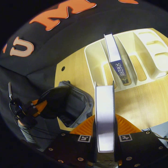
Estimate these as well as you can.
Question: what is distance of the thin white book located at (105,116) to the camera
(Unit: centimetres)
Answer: Somewhere near 11.2 cm.

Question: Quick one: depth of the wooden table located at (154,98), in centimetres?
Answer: Estimated at 22.3 cm.

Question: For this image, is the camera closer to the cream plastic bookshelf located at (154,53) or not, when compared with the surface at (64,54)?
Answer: yes

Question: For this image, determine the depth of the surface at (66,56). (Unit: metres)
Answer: Around 0.749 m.

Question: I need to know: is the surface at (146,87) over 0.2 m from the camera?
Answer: yes

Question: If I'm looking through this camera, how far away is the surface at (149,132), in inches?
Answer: The camera is 1.7 in from the surface at (149,132).

